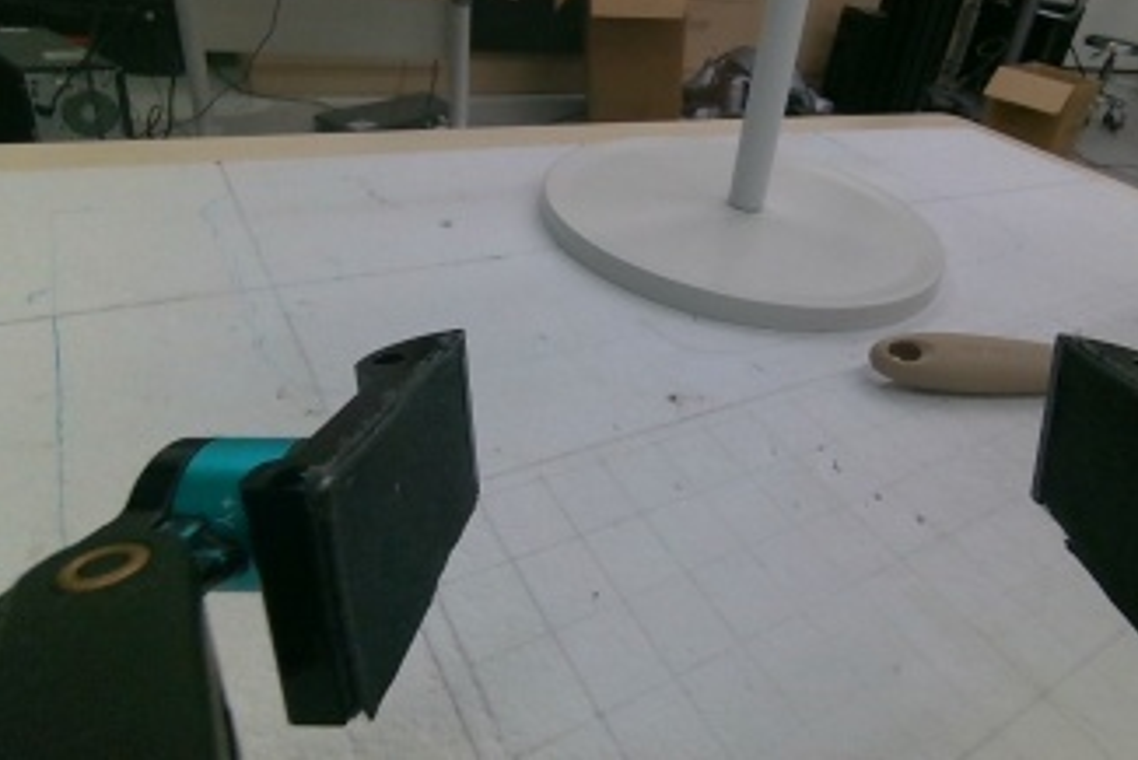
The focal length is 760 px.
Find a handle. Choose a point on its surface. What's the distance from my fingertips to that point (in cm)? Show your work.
Where the fingertips would meet: pixel (748, 390), depth ≈ 11.4 cm
Handle: pixel (968, 365), depth ≈ 29.1 cm
Ahead = object depth - fingertip depth = 29.1 - 11.4 = 17.7 cm
Right of the fingertips ≈ 9.9 cm
Down from the fingertips ≈ 0.3 cm
Distance = √(ahead² + right² + down²) = √(17.7² + 9.9² + 0.3²) = 20.3 cm
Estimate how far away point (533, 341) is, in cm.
28.3
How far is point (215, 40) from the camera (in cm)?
170.8
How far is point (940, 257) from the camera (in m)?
0.387
